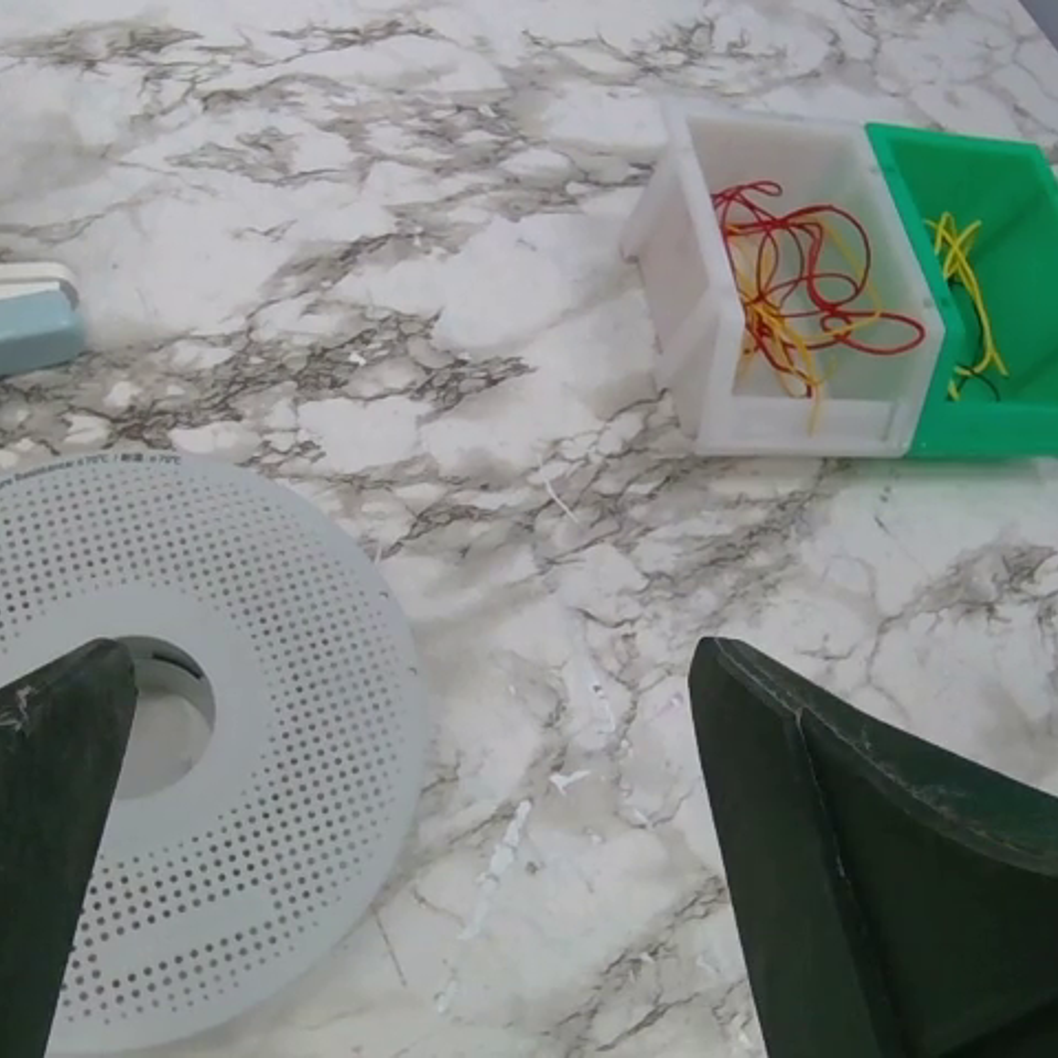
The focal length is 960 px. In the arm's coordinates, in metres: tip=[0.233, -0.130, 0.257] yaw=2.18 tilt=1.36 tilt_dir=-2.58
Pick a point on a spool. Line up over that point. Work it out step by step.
Spool: pixel (413, 684)
Where the gripper would land: (308, 853)
Gap right in the image ≈ 0.032 m
Gap up in the image ≈ 0.058 m
Image right, in the arm's axes = (cos(yaw), sin(yaw)) = (cos(2.18), sin(2.18)) = (-0.572, 0.820)
Image up, in the arm's axes = (-sin(yaw), cos(yaw)) = (-0.820, -0.572)
Move = gap right × image right + gap up × image up = 0.032 × (-0.572, 0.820) + 0.058 × (-0.820, -0.572) = (-0.066, -0.007) m
Goal = tip + move = (0.233, -0.130) + (-0.066, -0.007) = (0.167, -0.137) m
Length of the move = √((-0.066)² + (-0.007)²) = 0.066 m
Lined up before moving (within 0.02 m)? 0.066 ≥ 0.02, so no
